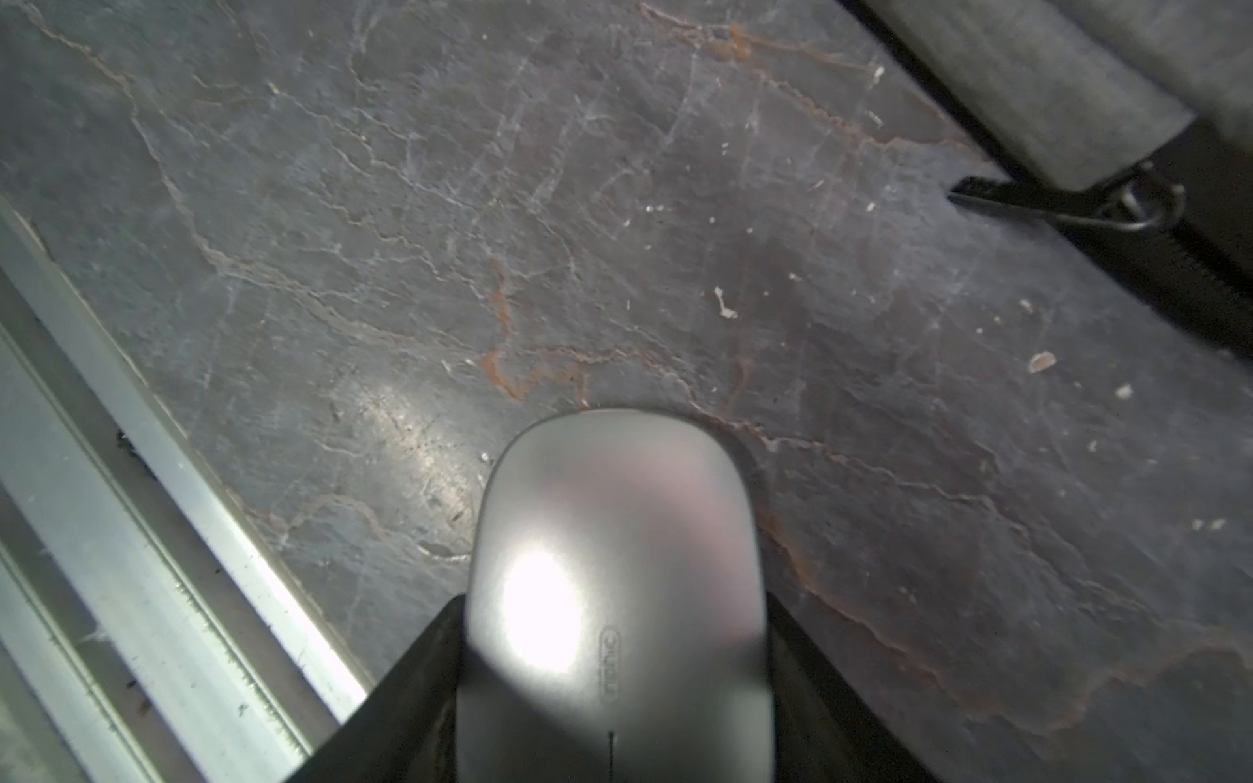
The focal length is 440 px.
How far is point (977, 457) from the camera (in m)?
0.10
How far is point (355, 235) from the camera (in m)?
0.11
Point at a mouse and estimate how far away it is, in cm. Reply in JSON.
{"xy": [615, 675], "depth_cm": 7.2}
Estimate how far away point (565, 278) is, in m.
0.11
